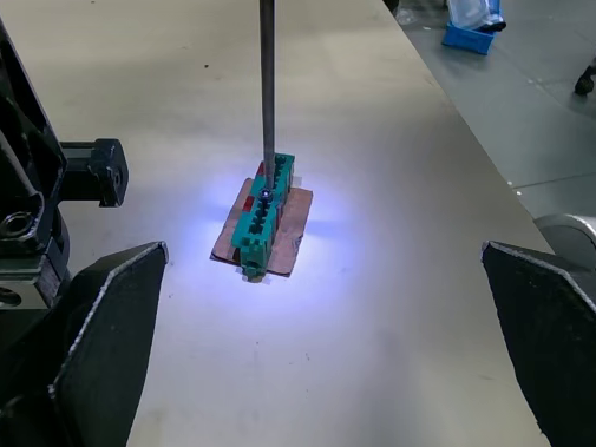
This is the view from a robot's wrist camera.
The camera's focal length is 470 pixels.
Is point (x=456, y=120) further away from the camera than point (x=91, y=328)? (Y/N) Y
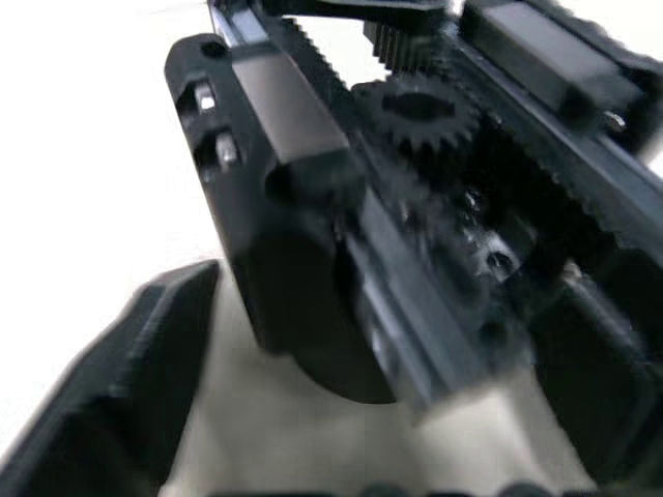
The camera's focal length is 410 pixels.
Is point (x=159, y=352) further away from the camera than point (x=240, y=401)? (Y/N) N
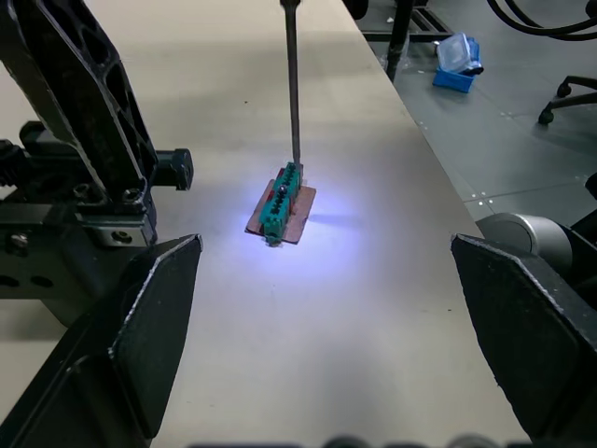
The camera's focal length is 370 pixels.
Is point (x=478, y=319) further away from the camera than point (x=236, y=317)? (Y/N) N
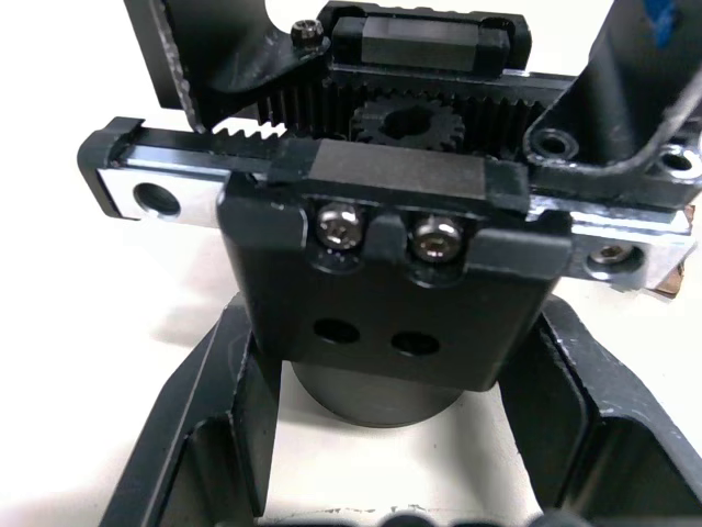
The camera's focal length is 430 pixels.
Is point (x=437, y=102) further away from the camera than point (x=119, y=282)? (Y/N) N
